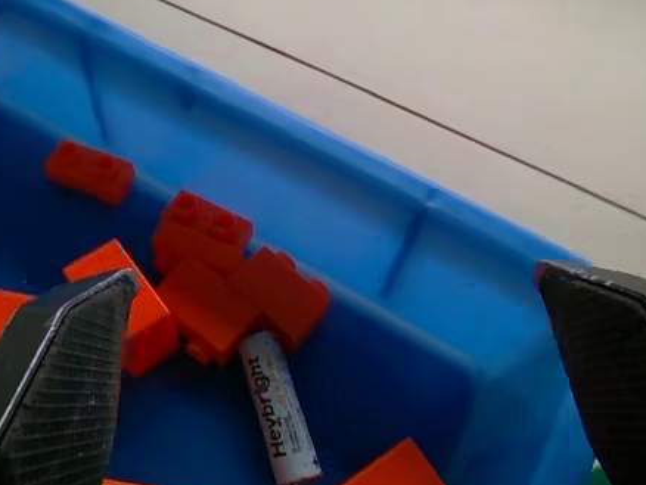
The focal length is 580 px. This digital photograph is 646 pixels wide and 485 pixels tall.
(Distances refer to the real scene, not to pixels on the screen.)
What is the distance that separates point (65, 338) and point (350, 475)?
0.116m

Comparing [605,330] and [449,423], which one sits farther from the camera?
[449,423]

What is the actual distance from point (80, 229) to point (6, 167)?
42mm

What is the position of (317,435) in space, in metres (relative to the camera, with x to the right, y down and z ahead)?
(-0.002, 0.056, 0.169)

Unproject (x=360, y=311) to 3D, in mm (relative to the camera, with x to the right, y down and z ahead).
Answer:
(12, 23, 195)

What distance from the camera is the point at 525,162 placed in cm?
24.2

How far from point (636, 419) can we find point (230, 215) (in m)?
0.140

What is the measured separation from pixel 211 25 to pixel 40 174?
102 millimetres

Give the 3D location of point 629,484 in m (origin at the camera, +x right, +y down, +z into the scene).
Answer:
(0.039, 0.031, 0.076)

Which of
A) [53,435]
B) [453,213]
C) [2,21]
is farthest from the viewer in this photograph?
[2,21]

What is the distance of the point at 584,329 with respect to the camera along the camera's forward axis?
0.087 metres

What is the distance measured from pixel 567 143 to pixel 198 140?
0.155 meters

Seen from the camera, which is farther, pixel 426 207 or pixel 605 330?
pixel 426 207

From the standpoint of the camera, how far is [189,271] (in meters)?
0.181

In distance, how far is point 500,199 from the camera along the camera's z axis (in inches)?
8.94

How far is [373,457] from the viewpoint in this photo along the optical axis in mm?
167

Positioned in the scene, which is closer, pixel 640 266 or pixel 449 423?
pixel 449 423

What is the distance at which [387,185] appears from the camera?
0.518ft

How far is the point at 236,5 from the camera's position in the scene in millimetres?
269

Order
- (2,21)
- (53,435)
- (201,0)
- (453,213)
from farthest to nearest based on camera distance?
(201,0) → (2,21) → (453,213) → (53,435)

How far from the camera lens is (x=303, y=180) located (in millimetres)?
173

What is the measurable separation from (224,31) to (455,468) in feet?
0.654

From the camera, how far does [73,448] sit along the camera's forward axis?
6.9 cm
